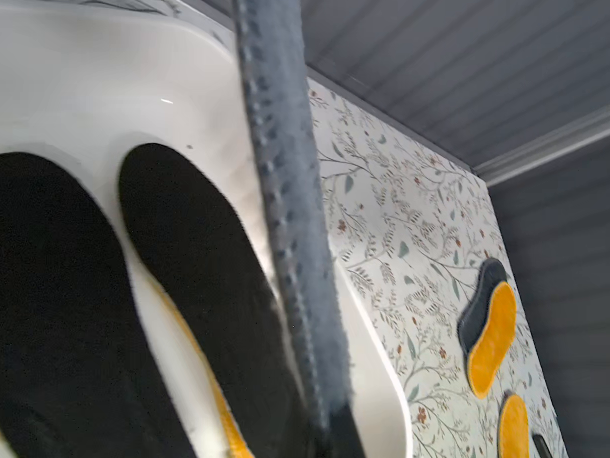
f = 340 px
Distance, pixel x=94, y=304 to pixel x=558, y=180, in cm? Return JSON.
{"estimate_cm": 82.2}
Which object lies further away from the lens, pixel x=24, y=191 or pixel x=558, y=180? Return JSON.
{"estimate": "pixel x=558, y=180"}
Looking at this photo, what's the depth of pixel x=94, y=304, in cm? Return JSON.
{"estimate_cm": 19.5}
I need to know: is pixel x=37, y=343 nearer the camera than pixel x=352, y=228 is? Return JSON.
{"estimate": true}
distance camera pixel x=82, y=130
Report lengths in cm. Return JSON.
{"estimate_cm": 23.8}
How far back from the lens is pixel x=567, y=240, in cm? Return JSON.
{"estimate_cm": 65.7}
